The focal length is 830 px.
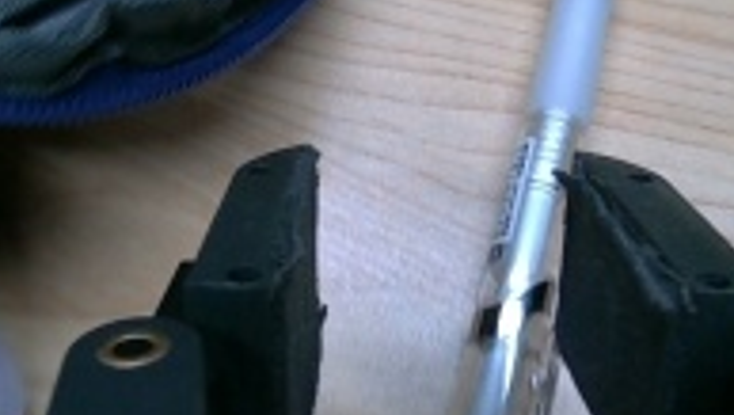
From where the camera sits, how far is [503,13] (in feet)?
0.544

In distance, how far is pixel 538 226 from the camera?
0.132 m

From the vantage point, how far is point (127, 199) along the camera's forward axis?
14.7 cm

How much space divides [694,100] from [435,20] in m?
0.052

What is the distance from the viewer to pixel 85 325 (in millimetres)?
137

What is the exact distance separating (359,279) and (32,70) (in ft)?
0.200

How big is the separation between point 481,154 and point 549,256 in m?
0.027

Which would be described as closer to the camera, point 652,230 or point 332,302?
point 652,230

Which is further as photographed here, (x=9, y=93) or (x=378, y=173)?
(x=378, y=173)

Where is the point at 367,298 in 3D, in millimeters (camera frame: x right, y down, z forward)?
(0, 15, 138)

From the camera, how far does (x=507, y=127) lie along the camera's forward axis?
0.503ft

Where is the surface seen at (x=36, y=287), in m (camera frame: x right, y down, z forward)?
(-0.056, 0.013, 0.140)

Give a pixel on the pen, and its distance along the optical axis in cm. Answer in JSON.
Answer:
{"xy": [560, 81], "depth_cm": 15.0}

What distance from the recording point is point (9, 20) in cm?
11.2

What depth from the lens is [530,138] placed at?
0.144m

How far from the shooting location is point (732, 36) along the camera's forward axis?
0.163 meters

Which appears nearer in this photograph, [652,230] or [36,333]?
[652,230]

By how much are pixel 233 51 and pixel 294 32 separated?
0.036 meters
